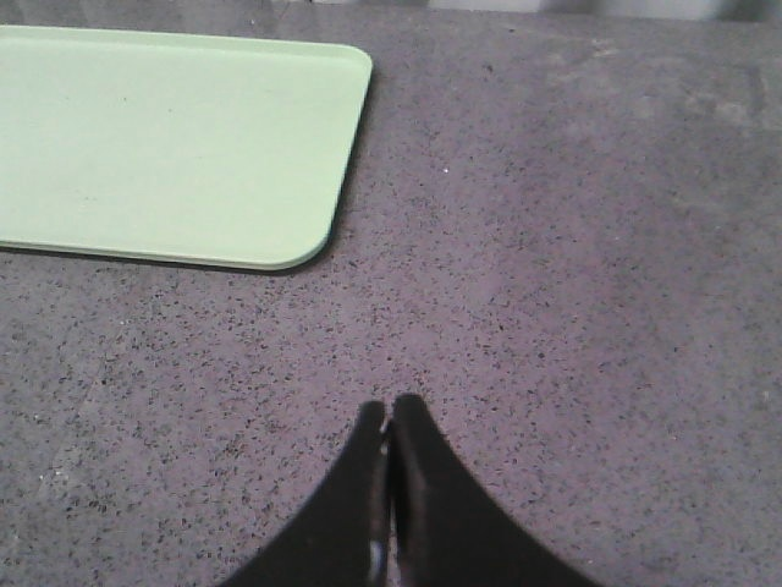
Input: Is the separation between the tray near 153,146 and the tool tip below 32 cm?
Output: no
